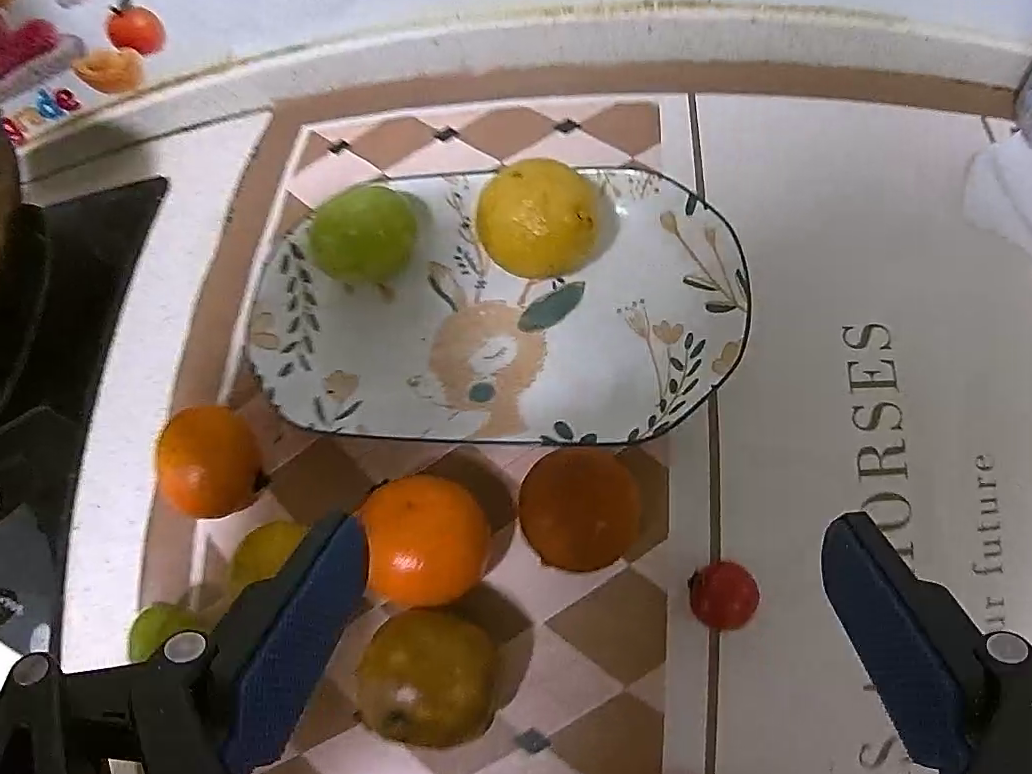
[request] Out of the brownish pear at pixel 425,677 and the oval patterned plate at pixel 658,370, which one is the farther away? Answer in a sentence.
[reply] When the brownish pear at pixel 425,677 and the oval patterned plate at pixel 658,370 are compared by camera distance, the farther is the oval patterned plate.
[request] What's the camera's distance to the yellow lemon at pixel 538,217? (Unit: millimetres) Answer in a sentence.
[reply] The z-distance from the camera to the yellow lemon at pixel 538,217 is 285 millimetres.
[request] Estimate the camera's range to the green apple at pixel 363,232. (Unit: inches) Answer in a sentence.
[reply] The camera sees the green apple at pixel 363,232 at a depth of 12.0 inches.
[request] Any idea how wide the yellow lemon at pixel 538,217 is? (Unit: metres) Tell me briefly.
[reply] The yellow lemon at pixel 538,217 is roughly 0.063 metres across.
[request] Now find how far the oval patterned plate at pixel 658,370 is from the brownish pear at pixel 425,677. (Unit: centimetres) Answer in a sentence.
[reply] From the brownish pear at pixel 425,677 to the oval patterned plate at pixel 658,370 it is 18.0 centimetres.
